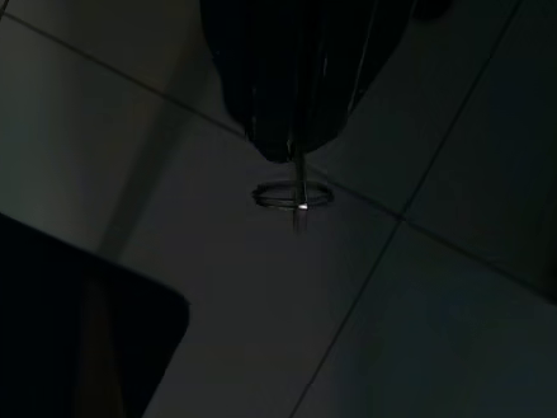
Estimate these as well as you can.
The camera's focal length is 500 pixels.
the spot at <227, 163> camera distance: 70 cm.
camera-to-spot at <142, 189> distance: 69 cm.
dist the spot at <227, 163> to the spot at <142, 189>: 12 cm.
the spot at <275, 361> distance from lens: 79 cm.
